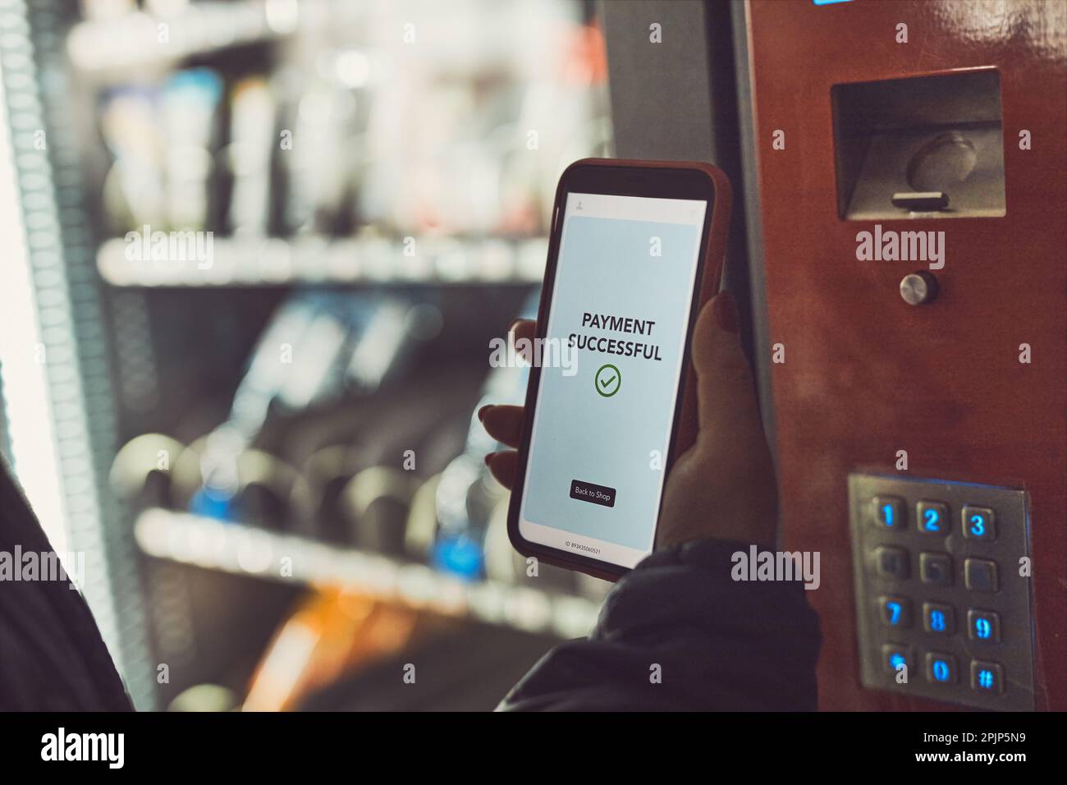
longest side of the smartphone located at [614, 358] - 16.1 cm
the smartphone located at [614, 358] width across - 7.0 cm
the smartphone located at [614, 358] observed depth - 58.9 cm
